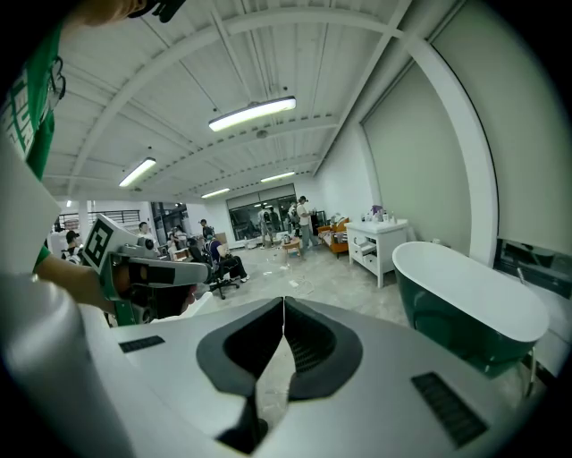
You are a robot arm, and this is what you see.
The camera is separated from point (282,190) by 4.79 metres.
The vector from point (192,294) to point (290,120) has a length of 2.91 metres.
Going straight from point (362,153) to point (221,118) covers 2.24 metres.
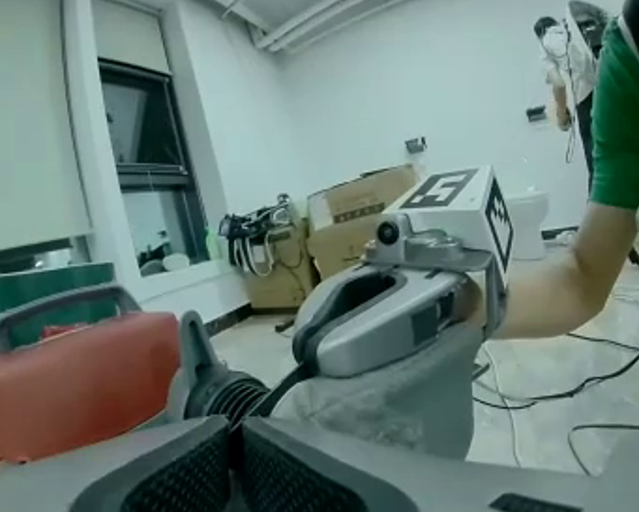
The camera is separated from point (315,152) by 3.00 metres.
The vector from point (392,107) to point (135,119) has a length of 2.28 metres.
Going straight from point (315,152) to point (216,167) covers 1.45 metres.
